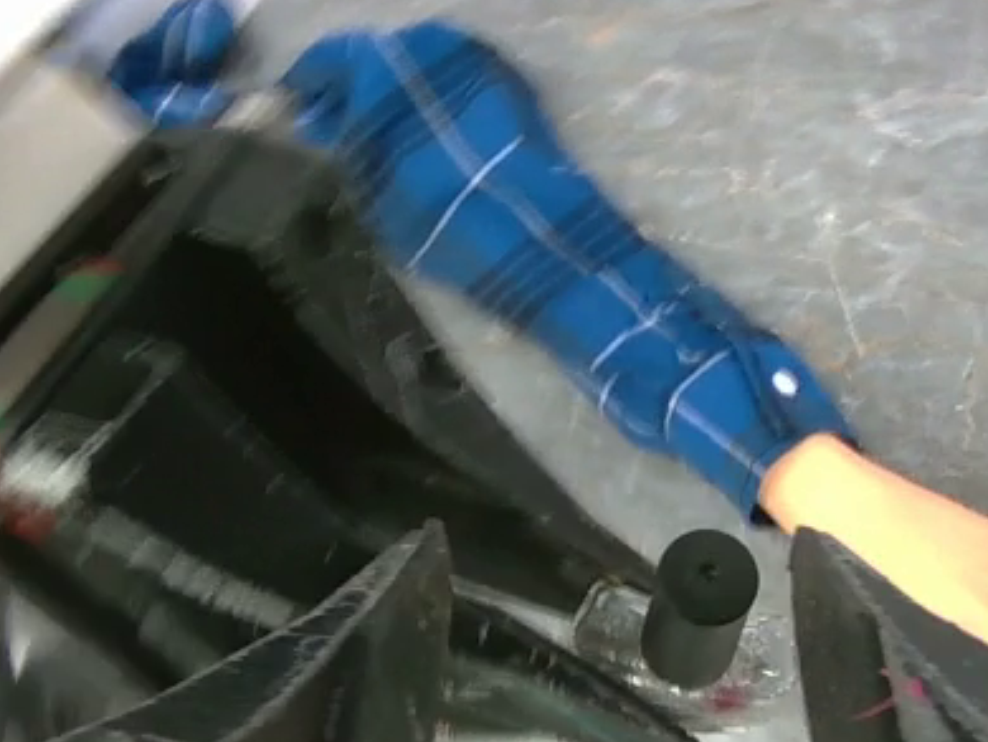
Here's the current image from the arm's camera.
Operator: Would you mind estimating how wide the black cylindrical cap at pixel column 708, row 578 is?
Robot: 0.5 inches
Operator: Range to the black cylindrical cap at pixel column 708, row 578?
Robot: 5.6 inches
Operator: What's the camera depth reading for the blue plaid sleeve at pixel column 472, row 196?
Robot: 20.1 inches
